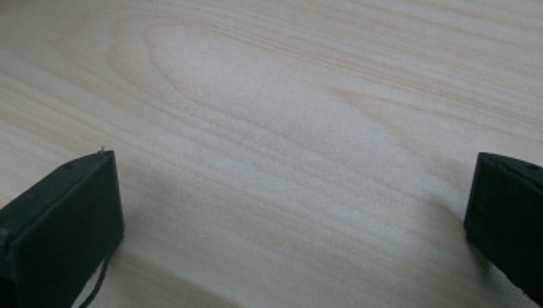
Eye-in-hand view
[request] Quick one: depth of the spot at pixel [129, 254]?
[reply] 9.6 centimetres from the camera.
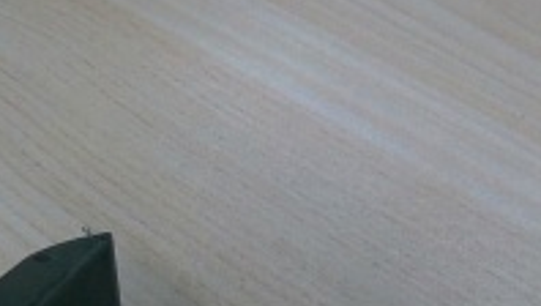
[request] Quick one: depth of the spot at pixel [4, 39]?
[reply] 14.5 centimetres from the camera.
